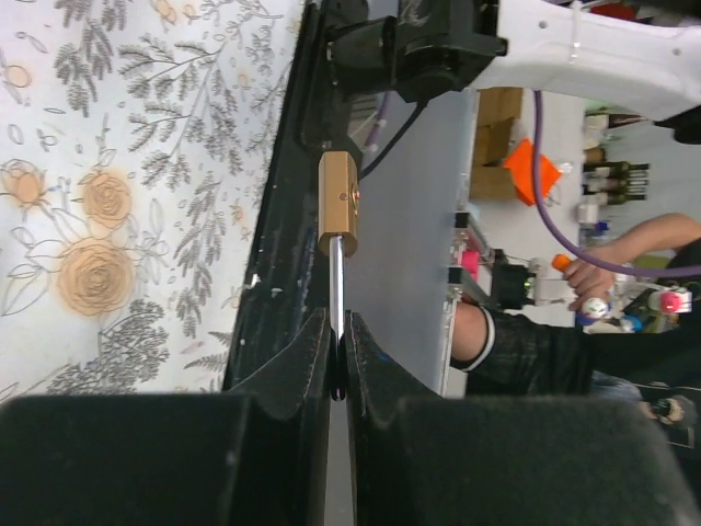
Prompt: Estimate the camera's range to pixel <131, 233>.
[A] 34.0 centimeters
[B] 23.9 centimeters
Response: B

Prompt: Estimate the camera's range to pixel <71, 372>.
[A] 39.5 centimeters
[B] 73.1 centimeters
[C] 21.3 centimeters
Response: C

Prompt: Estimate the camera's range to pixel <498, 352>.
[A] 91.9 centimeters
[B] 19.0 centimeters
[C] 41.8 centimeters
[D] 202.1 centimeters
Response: A

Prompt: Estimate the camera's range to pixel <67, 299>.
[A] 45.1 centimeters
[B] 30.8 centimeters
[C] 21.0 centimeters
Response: C

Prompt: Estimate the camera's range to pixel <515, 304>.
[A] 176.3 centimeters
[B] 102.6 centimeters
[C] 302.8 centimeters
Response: B

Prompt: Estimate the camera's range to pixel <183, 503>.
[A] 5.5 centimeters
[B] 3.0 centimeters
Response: B

